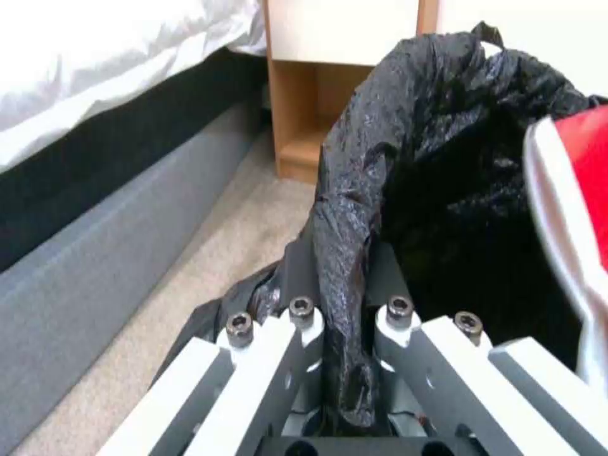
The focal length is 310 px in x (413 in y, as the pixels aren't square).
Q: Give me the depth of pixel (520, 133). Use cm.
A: 16.1 centimeters.
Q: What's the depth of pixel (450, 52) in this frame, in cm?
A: Around 13.6 centimeters.
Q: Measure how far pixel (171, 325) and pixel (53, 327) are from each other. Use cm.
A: Roughly 18.7 centimeters in a straight line.
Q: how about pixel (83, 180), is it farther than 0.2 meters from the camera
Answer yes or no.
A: yes
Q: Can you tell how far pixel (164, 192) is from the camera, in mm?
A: 688 millimeters from the camera.
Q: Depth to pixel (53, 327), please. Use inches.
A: Estimated at 19.5 inches.
